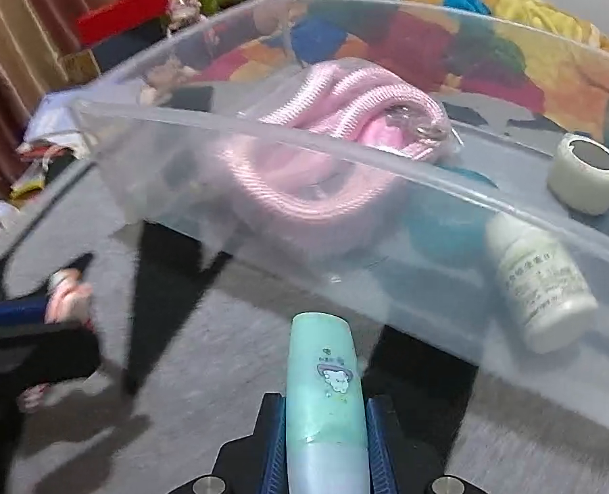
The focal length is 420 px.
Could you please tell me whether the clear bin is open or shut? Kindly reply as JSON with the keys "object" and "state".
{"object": "clear bin", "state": "open"}

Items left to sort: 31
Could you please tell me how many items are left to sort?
31 items

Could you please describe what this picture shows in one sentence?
A gripper holds a mint green tube with a small cartoon on it, in front of a clear plastic bin containing a coiled pink cord, a white bottle and other small items.

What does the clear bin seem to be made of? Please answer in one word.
Plastic

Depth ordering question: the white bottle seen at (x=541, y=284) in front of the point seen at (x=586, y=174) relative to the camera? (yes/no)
Yes

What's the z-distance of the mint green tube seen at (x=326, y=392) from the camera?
105 mm

